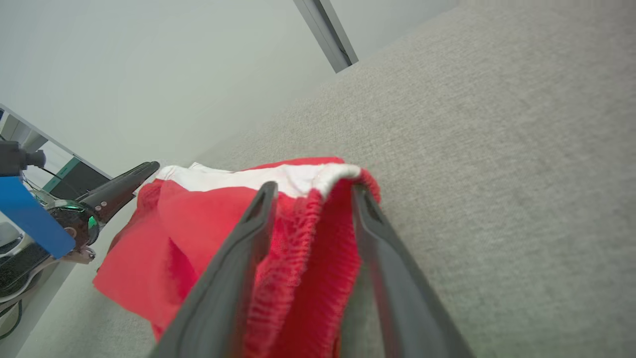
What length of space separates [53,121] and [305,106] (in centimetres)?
95.3

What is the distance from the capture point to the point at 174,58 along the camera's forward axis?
0.603 metres

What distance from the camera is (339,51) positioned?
58.0 centimetres

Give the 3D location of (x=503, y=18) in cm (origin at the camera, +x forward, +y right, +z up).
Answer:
(19.2, 15.3, 13.0)

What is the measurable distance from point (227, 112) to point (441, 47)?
2.021ft

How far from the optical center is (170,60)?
0.605 m

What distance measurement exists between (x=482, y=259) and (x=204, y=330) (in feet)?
0.332

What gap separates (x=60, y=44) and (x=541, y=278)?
0.964 meters

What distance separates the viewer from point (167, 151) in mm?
818

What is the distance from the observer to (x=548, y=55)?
14.1 cm

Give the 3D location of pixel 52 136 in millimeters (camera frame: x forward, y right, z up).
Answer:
(783, -892, 135)

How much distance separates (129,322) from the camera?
0.204 meters

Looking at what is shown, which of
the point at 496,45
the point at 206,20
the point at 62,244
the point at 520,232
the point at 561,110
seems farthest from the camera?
the point at 206,20

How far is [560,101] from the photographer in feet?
0.389

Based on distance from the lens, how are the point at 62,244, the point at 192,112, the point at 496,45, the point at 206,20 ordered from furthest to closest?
the point at 192,112, the point at 206,20, the point at 62,244, the point at 496,45

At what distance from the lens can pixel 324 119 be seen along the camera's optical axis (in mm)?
241

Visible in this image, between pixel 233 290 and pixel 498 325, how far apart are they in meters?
0.090

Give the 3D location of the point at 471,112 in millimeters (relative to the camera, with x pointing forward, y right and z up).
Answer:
(145, 93, 38)

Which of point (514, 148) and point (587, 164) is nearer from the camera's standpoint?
point (587, 164)

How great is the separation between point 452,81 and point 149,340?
0.291m

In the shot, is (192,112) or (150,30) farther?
(192,112)

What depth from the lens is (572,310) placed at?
0.074 m
